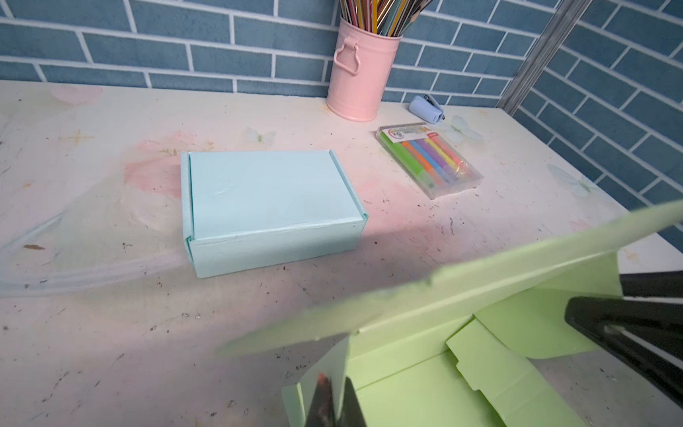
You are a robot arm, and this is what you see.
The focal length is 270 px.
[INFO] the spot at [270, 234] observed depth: 22 cm
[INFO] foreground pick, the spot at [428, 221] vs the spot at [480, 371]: The spot at [480, 371]
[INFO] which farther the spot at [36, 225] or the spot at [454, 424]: The spot at [36, 225]
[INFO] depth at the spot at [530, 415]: 17 cm
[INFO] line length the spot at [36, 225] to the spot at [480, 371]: 37 cm
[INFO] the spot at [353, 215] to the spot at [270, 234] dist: 8 cm
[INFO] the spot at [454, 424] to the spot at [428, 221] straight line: 20 cm
